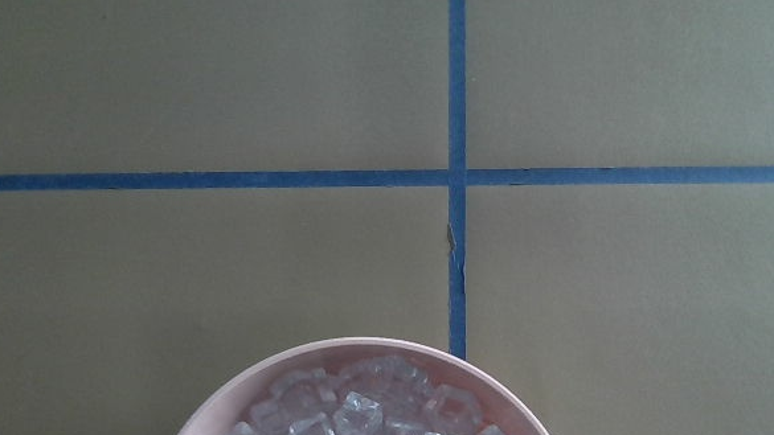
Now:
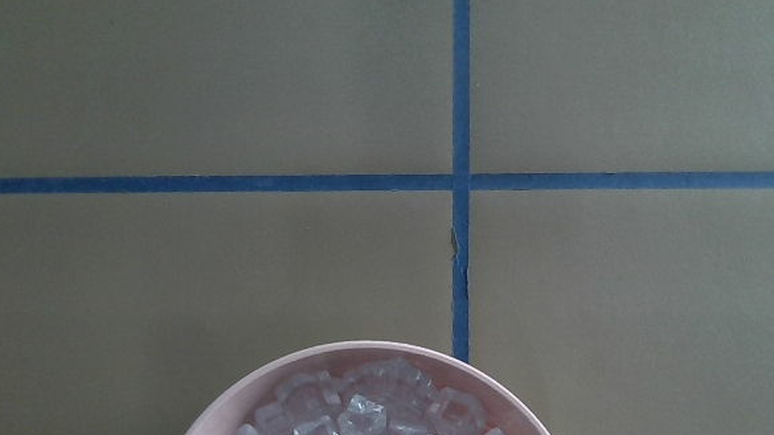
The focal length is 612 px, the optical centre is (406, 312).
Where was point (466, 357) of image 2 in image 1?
[463, 354]
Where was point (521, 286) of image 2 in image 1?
[518, 282]
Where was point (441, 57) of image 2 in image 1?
[437, 52]
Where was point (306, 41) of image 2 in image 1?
[301, 36]
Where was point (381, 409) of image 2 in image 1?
[377, 406]
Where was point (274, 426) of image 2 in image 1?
[269, 424]
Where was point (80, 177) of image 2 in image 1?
[73, 174]
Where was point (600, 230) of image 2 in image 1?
[597, 226]
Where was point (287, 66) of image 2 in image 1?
[282, 62]
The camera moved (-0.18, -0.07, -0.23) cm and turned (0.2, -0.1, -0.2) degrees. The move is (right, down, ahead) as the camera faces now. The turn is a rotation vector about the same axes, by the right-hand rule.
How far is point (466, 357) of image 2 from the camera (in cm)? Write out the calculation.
In image 1: (463, 354)
Lens distortion: small
Without the rotation = (463, 354) rotated by (-0.2, 0.1, 0.2) degrees = (464, 356)
Shift in x = 464 - 466 = -2 px, too small to triangulate
Depth by eye ~ 37.5 cm
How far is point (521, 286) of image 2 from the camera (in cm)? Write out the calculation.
In image 1: (518, 282)
Lens distortion: small
Without the rotation = (518, 282) rotated by (-0.2, 0.1, 0.2) degrees = (519, 285)
Shift in x = 519 - 521 = -2 px, too small to triangulate
Depth by eye ~ 37.5 cm
